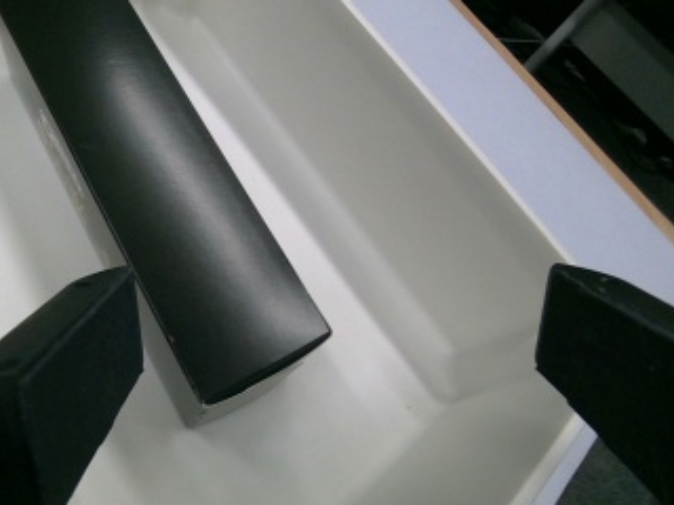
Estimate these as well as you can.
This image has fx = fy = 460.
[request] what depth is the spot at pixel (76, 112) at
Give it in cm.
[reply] The spot at pixel (76, 112) sits about 15.0 cm away.
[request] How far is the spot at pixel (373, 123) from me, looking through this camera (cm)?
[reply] That's 21.7 cm.
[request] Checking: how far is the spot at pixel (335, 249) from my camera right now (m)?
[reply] Roughly 0.241 m.
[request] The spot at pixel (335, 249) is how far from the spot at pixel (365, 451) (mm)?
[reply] My estimate is 98 mm.
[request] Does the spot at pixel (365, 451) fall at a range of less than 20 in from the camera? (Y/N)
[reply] Y
